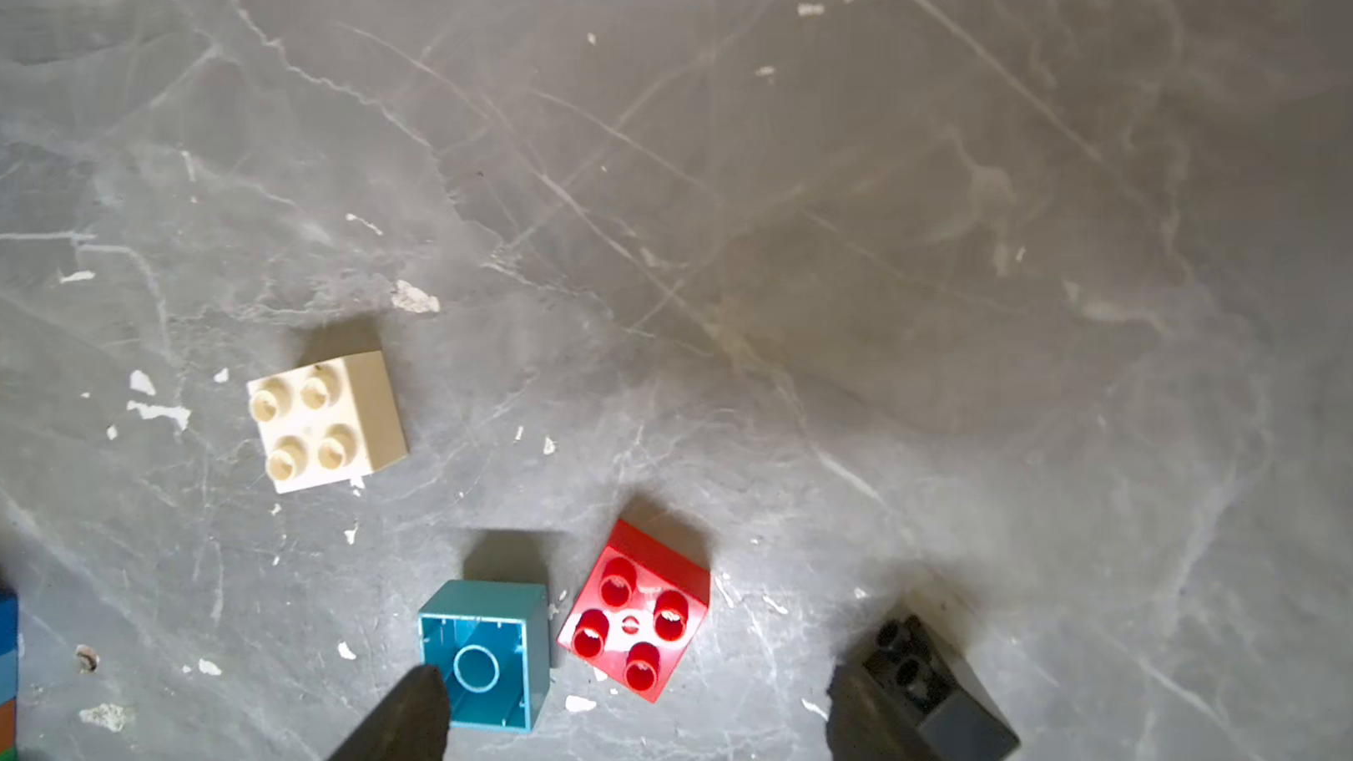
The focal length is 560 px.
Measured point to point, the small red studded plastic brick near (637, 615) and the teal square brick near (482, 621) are 4.9cm apart.
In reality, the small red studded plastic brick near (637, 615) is 3.1cm wide.
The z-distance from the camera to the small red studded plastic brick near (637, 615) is 15.5cm.
